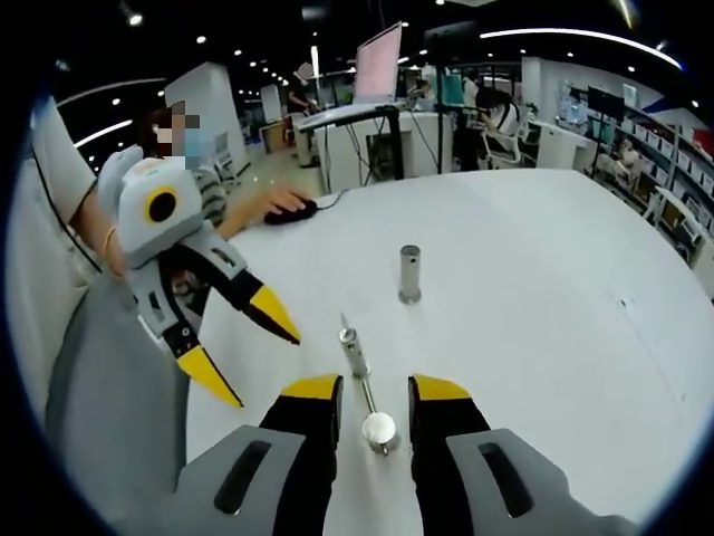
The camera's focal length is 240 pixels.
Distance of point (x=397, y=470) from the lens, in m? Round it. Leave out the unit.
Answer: 0.13
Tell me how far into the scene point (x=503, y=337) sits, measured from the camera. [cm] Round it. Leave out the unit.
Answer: 21
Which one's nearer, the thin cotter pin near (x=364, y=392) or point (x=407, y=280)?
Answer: thin cotter pin near (x=364, y=392)
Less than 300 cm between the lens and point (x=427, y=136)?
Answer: Yes
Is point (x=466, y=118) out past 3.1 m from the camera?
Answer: No
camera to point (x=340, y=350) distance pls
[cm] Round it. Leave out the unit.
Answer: 22
